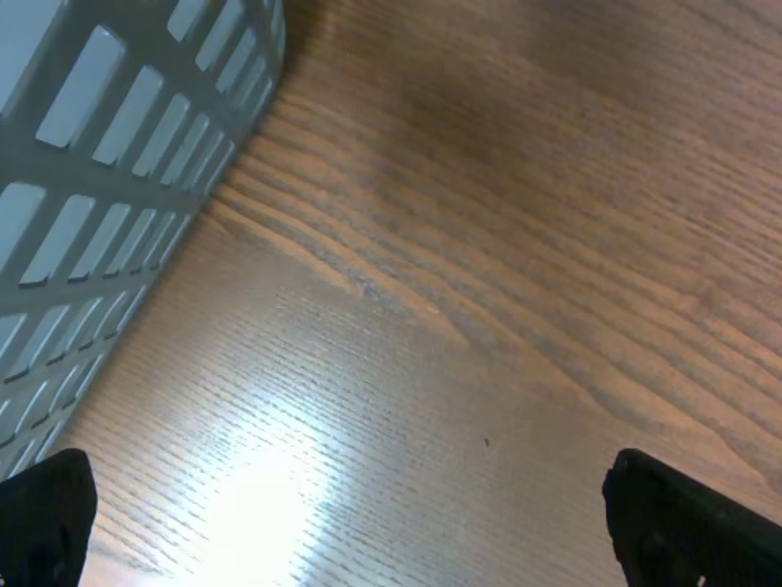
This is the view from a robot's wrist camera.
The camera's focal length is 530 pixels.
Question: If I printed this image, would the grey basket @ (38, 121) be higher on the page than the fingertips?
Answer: Yes.

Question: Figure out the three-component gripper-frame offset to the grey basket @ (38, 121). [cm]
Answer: 6.0 centimetres to the left; 5.7 centimetres up; 3.8 centimetres forward.

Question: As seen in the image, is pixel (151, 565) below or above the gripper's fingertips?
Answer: Below.

